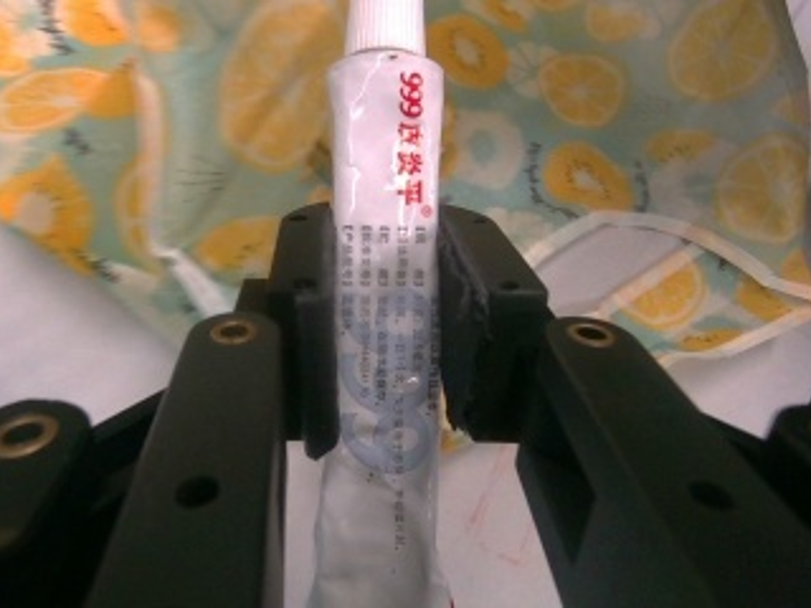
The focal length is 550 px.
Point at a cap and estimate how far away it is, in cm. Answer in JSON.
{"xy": [391, 29], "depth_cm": 9.1}
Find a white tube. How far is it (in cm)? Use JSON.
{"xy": [376, 553], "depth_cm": 9.0}
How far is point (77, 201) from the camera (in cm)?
19.0
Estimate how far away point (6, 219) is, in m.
0.194
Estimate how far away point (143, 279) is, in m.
0.191
